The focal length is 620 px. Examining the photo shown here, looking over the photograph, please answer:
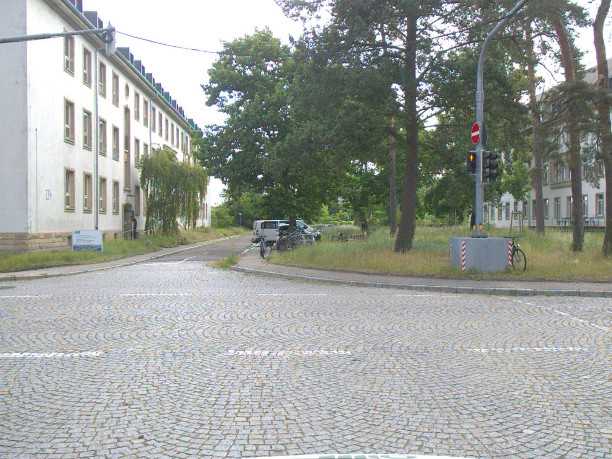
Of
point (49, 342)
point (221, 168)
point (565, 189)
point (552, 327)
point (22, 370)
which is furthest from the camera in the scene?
point (565, 189)

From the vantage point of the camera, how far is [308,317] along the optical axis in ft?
33.1

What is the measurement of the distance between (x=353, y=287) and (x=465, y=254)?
138 inches

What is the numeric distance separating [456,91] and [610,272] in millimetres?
7568

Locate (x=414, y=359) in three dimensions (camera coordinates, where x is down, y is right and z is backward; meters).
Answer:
(1.43, 1.26, -7.09)

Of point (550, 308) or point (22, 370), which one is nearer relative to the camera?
point (22, 370)

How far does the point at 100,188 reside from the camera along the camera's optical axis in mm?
38550

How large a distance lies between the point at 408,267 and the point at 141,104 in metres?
36.2

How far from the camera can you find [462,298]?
12875mm

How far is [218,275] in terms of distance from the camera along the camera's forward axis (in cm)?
1920

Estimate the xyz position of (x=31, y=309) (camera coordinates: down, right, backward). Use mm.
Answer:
(1385, -4972, -11481)

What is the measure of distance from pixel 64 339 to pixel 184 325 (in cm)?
172

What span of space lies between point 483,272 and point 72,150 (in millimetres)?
24658

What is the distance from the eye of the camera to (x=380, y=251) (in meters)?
24.7

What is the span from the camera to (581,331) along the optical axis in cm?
877

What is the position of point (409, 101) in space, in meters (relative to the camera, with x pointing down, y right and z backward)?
(-4.36, 3.71, -21.99)

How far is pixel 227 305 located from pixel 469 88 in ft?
39.9

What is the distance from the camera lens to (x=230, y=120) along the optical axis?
115ft

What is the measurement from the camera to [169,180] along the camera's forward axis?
47083mm

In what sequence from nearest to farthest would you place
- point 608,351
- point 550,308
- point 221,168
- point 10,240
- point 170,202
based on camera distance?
1. point 608,351
2. point 550,308
3. point 10,240
4. point 221,168
5. point 170,202

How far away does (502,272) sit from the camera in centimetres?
1703

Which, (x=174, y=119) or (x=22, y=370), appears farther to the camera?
(x=174, y=119)

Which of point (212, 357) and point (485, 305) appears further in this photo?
point (485, 305)
